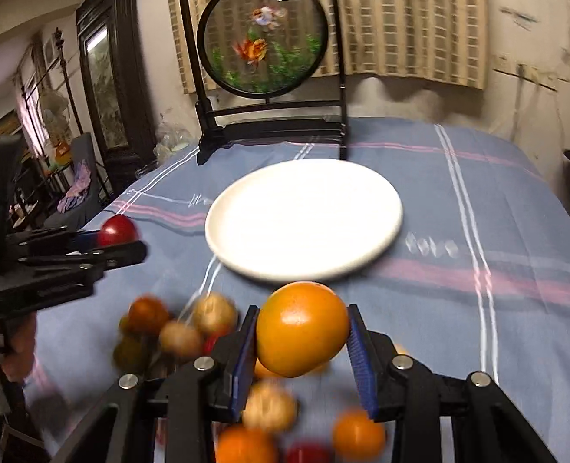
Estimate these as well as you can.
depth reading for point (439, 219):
31.4 cm
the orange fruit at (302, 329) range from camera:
9.4 cm
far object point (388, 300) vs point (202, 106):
Point (202, 106)
